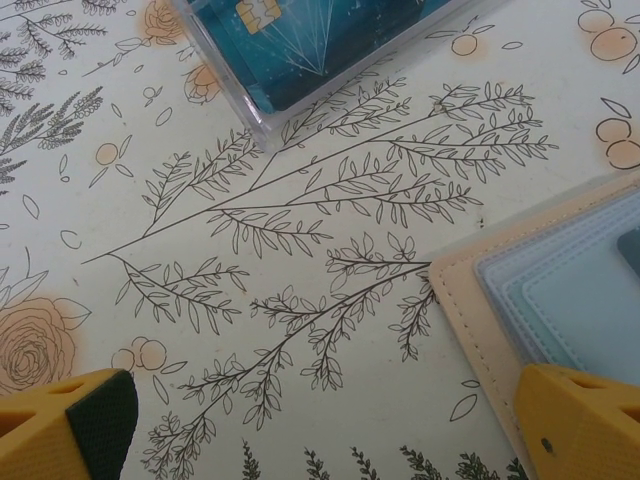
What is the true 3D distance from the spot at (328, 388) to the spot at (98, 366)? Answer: 75 millimetres
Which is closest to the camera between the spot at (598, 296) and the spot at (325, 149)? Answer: the spot at (598, 296)
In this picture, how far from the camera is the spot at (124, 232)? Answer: 136 millimetres
